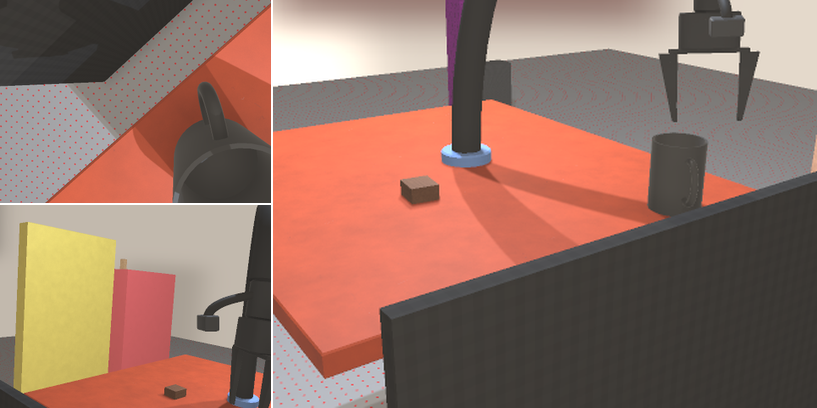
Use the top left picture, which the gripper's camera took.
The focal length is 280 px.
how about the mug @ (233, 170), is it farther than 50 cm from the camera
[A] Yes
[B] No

B

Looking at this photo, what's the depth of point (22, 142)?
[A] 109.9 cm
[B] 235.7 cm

A

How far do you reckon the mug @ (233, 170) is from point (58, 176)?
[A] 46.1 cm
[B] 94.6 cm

B

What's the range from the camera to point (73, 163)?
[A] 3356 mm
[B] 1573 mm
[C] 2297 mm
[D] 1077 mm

D

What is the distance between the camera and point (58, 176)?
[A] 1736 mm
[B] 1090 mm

B

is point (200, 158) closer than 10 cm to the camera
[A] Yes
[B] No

B

